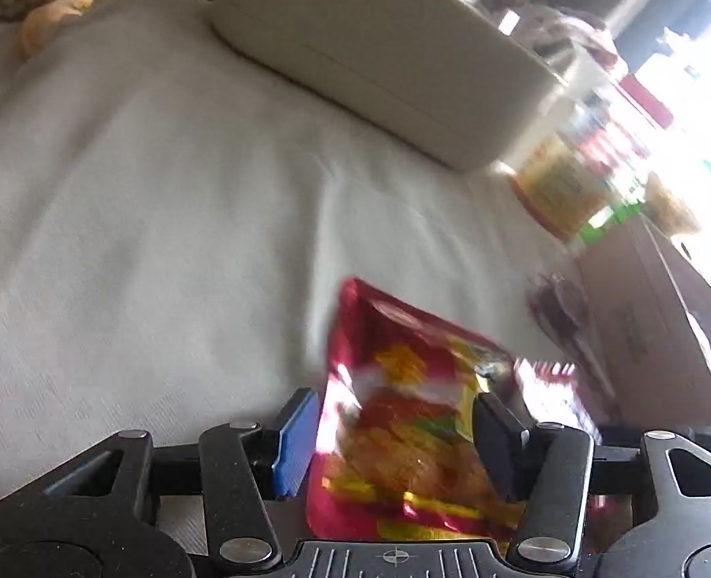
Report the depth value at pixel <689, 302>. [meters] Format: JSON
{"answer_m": 0.397}

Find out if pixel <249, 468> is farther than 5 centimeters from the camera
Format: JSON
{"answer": true}

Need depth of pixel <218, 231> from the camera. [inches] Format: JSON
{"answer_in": 7.6}

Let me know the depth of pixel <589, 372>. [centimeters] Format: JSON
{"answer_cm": 29.4}

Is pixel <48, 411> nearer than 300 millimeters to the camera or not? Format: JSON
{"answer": true}

